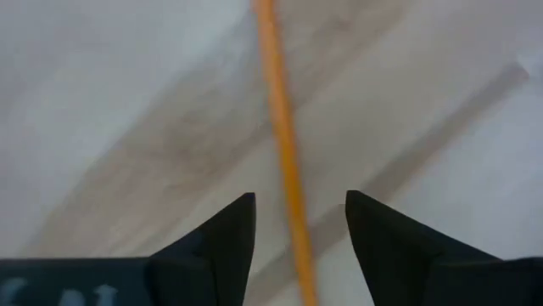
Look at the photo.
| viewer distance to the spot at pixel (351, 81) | 12.0 centimetres |
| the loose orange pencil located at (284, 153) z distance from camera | 12.5 centimetres |
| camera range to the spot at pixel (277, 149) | 12.6 centimetres |
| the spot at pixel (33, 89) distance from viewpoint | 12.7 centimetres |
